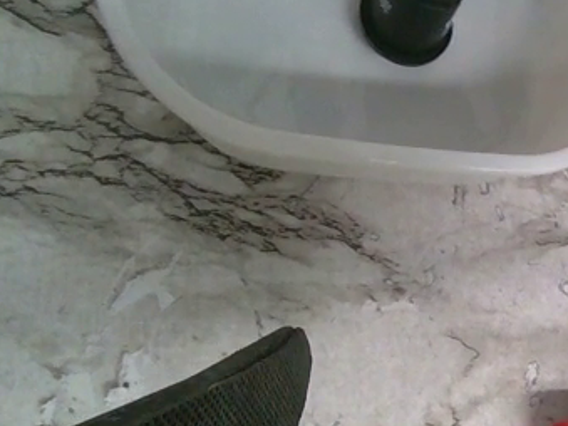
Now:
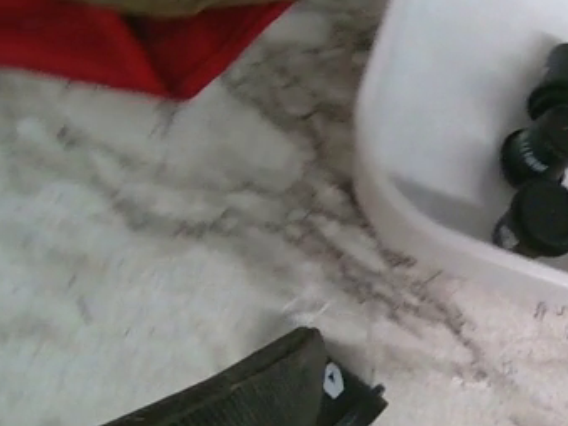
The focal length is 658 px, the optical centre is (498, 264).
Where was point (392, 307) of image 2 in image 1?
[266, 236]
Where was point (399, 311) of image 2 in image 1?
[276, 238]
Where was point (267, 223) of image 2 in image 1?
[66, 168]
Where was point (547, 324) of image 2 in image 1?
[470, 210]
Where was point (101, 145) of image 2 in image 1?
out of view
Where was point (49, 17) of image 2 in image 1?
out of view
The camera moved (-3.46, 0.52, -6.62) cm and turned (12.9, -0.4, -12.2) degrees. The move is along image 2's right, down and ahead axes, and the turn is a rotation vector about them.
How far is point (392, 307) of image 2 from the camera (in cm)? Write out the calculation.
Match in image 1: (266, 236)
Lens distortion: small
Corrected for the turn = (266, 236) rotated by (-12.9, 0.4, 12.2) degrees = (265, 336)
Shift in x = 265 - 392 = -127 px
Pixels from centre = 265 - 498 = -233 px
Depth = (focal length * move right - pixels from centre * move ahead) / shift = (658 * (-3.46) - (-233) * (-6.62)) / (-127) = (-2276.68 - 1542.46) / (-127) = -3819.14 / (-127) = 30.1 cm
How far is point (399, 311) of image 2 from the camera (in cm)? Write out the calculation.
Match in image 1: (276, 238)
Lens distortion: small
Corrected for the turn = (276, 238) rotated by (-12.9, 0.4, 12.2) degrees = (274, 340)
Shift in x = 274 - 399 = -125 px
Pixels from centre = 274 - 498 = -224 px
Depth = (focal length * move right - pixels from centre * move ahead) / shift = (658 * (-3.46) - (-224) * (-6.62)) / (-125) = (-2276.68 - 1482.88) / (-125) = -3759.56 / (-125) = 30.1 cm
